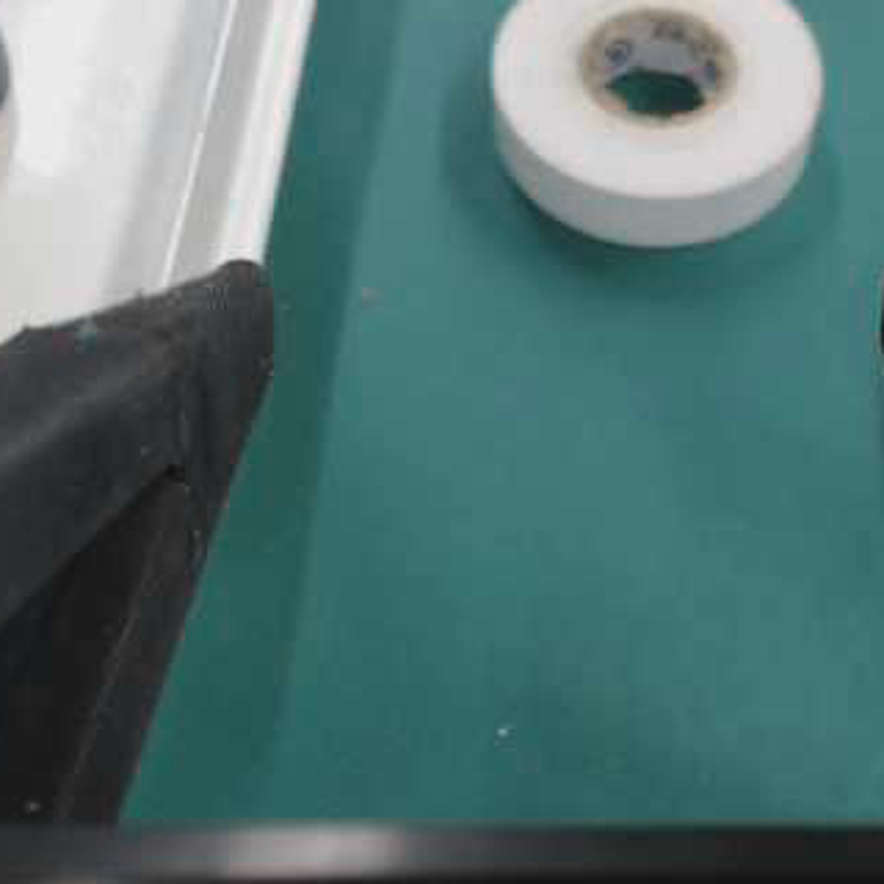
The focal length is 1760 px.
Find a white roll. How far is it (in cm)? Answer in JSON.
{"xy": [653, 75], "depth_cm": 42.6}
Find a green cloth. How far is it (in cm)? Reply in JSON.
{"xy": [578, 545], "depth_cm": 35.3}
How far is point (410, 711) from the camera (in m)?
0.331
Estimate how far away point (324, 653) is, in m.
0.337
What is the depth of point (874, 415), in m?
0.373
